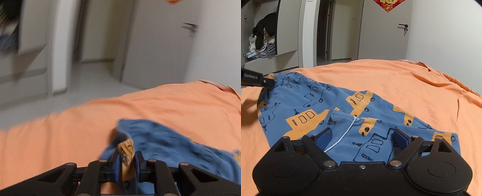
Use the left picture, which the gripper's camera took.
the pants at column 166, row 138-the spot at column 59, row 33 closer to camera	the pants at column 166, row 138
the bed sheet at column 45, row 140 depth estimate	0.18 m
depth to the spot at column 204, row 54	1.56 m
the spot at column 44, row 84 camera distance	1.35 m
